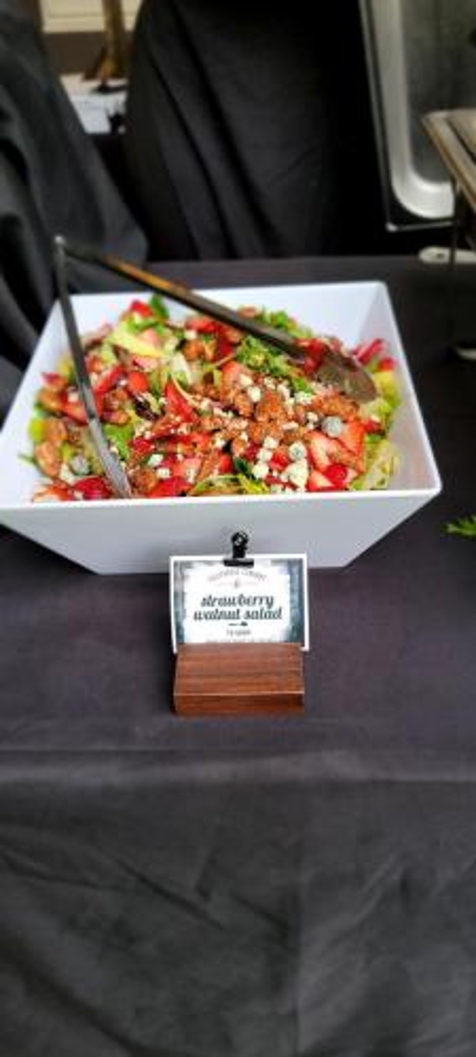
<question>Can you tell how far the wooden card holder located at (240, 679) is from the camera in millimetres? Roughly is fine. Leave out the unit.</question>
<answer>772</answer>
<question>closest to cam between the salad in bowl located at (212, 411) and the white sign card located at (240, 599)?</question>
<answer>white sign card</answer>
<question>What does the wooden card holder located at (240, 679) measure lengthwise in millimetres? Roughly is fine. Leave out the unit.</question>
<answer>84</answer>
